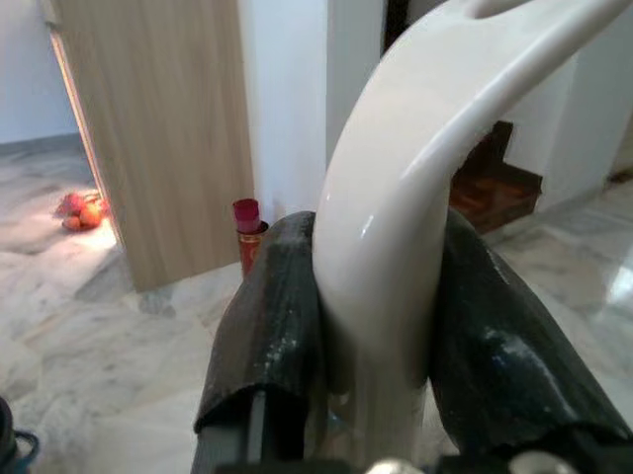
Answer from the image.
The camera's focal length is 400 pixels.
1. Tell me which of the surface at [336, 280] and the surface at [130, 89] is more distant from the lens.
the surface at [130, 89]
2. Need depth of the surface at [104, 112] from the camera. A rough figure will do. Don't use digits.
one hundred three centimetres
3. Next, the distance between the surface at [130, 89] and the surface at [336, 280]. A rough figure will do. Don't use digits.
one hundred sixteen centimetres
